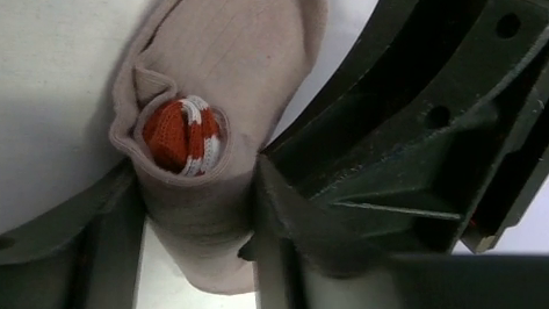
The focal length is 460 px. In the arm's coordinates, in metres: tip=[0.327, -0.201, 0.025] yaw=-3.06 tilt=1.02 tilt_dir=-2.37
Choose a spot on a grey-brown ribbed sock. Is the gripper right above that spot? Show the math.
Grey-brown ribbed sock: pixel (233, 38)
Going straight down, the gripper lands at: (199, 162)
Offset right in the image ≈ 0.027 m
Offset up in the image ≈ 0.037 m
Image right, in the arm's axes = (cos(yaw), sin(yaw)) = (cos(-3.06), sin(-3.06)) = (-0.997, -0.082)
Image up, in the arm's axes = (-sin(yaw), cos(yaw)) = (0.082, -0.997)
Move = offset right × image right + offset up × image up = 0.027 × (-0.997, -0.082) + 0.037 × (0.082, -0.997) = (-0.024, -0.039) m
Target = tip + move = (0.327, -0.201) + (-0.024, -0.039) = (0.303, -0.240) m
Distance to move = √((-0.024)² + (-0.039)²) = 0.046 m
Lined up (within 0.02 m)? 0.046 ≥ 0.02, so no
